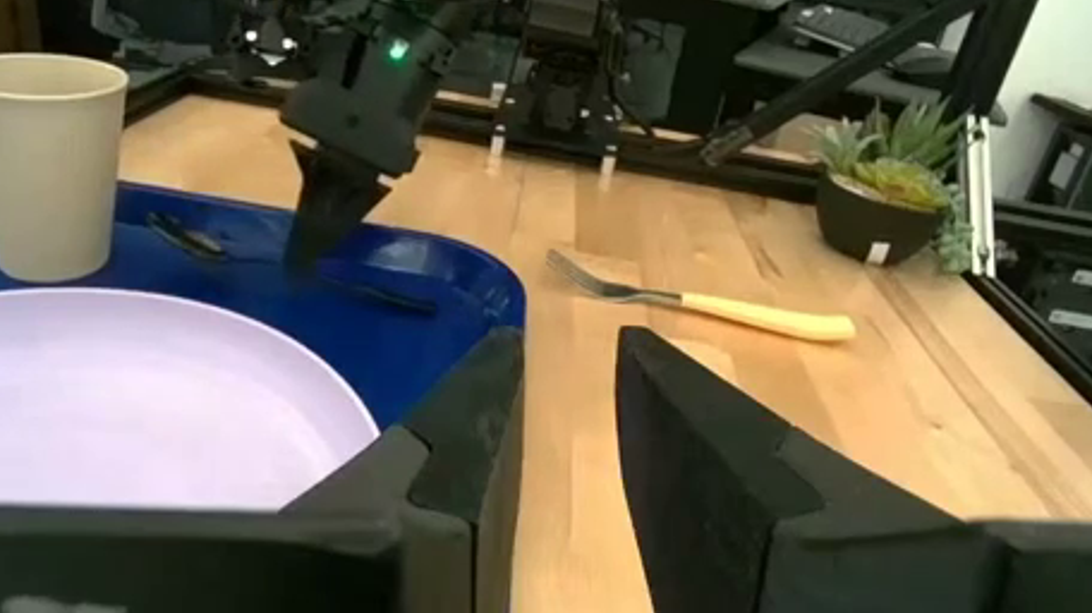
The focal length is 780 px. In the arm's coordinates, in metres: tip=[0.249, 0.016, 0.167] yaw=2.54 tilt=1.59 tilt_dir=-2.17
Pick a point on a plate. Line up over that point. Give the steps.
Plate: at (101, 398)
Where the gripper would land: below the image
Error right in the image ~ -0.158 m
Error up in the image ~ 0.197 m
Image right, in the arm's axes = (cos(yaw), sin(yaw)) = (cos(2.54), sin(2.54)) = (-0.824, 0.566)
Image up, in the arm's axes = (-sin(yaw), cos(yaw)) = (-0.566, -0.824)
Move = error right * image right + error up * image up = -0.158 * (-0.824, 0.566) + 0.197 * (-0.566, -0.824) = (0.019, -0.252) m
Goal = tip + move = (0.249, 0.016) + (0.019, -0.252) = (0.268, -0.236) m
Length of the move = sqrt(0.019**2 + (-0.252)**2) = 0.253 m
Lined up to begin with (within 0.02 m)? 0.253 >= 0.02, so no
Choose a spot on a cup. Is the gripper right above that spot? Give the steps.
Cup: at (39, 104)
Where the gripper would land: below the image
Error right in the image ~ -0.228 m
Error up in the image ~ 0.275 m
Image right, in the arm's axes = (cos(yaw), sin(yaw)) = (cos(2.54), sin(2.54)) = (-0.824, 0.566)
Image up, in the arm's axes = (-sin(yaw), cos(yaw)) = (-0.566, -0.824)
Move = error right * image right + error up * image up = -0.228 * (-0.824, 0.566) + 0.275 * (-0.566, -0.824) = (0.032, -0.356) m
Goal = tip + move = (0.249, 0.016) + (0.032, -0.356) = (0.281, -0.340) m
Length of the move = sqrt(0.032**2 + (-0.356)**2) = 0.357 m
Lined up (within 0.02 m)? 0.357 >= 0.02, so no
